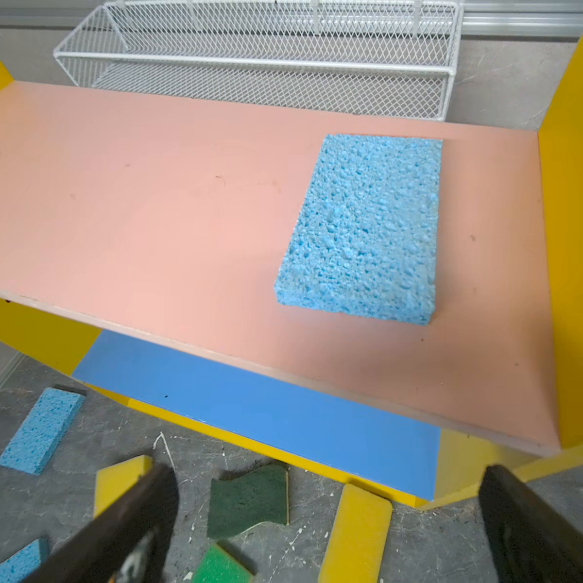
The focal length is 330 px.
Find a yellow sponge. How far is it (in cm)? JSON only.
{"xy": [361, 523], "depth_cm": 43.1}
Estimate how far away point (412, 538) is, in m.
0.44
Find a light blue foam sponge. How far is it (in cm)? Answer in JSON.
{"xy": [34, 442], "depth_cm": 53.7}
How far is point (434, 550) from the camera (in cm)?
43.0
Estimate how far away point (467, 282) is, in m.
0.16
